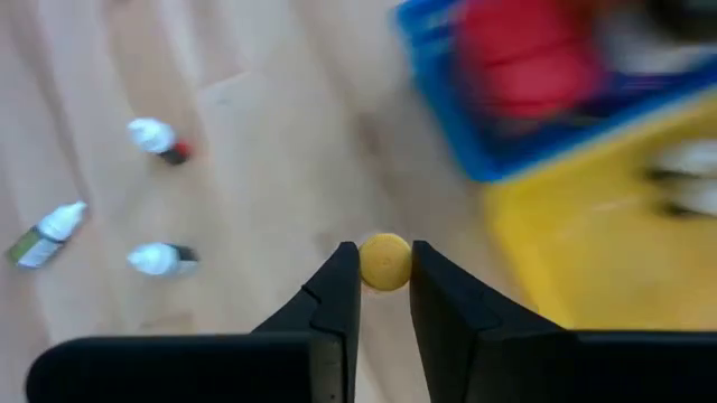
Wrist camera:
> The spot at pixel <466, 294> or the spot at pixel <208, 34>, which one's closer?
The spot at pixel <466, 294> is the nearer one.
> Estimate the distance from the camera to the spot at pixel <651, 180>.
The depth is 9.0 in.
> Could you estimate how far the spot at pixel <530, 208> is from the camera?
I'd say 9.0 in.
> How far does the spot at pixel <466, 294> sit from the spot at pixel <410, 222>?
I get 6.4 in.
> Estimate the camera's range to the spot at pixel <410, 222>.
It's about 9.2 in away.
> How far is the spot at pixel <589, 183> located from the spot at pixel <530, 208>?
Around 1.7 in.
